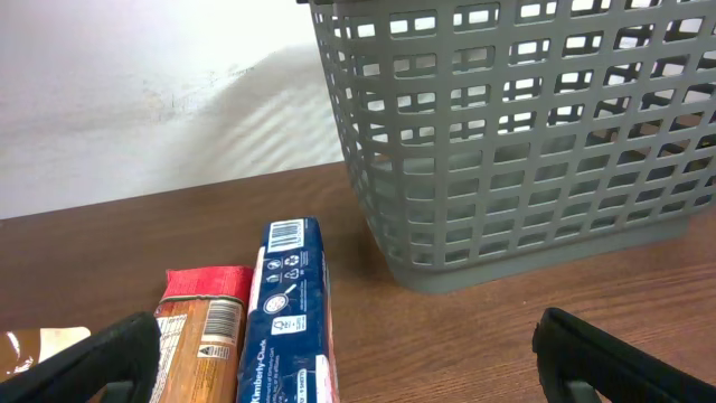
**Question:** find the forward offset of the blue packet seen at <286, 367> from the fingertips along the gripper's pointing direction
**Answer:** 71 millimetres

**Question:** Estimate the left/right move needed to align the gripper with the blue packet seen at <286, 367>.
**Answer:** left by 40 millimetres

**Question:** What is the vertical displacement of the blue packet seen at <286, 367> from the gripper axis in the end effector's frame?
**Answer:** down by 101 millimetres

